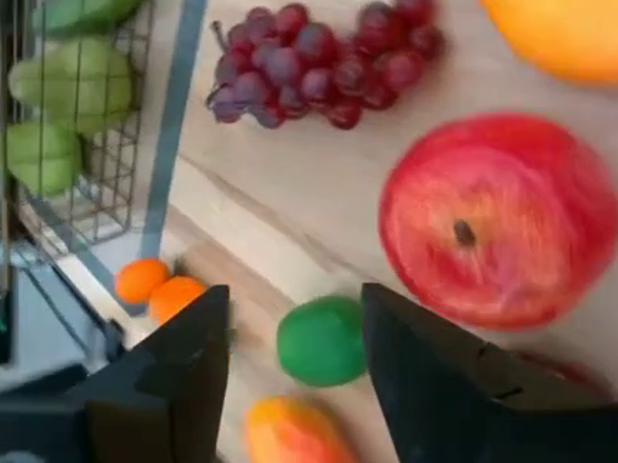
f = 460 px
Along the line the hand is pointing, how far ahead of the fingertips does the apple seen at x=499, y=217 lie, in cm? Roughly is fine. Close to 4 cm.
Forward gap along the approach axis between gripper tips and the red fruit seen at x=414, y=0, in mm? That'd be 129 mm.
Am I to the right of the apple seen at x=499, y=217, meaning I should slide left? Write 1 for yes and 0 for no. 0
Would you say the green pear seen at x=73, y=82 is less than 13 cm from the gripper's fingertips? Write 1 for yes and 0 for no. 0
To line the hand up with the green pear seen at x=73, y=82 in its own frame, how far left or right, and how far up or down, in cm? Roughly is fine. The gripper should go 14 cm left and 3 cm up.
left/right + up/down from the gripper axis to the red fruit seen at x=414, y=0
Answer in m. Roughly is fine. In the tool frame, pointing the fingers straight at the red fruit seen at x=414, y=0 calls for a shift of 0.06 m right and 0.08 m up.
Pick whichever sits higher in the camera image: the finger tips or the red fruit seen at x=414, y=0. The red fruit seen at x=414, y=0 is higher in the camera image.
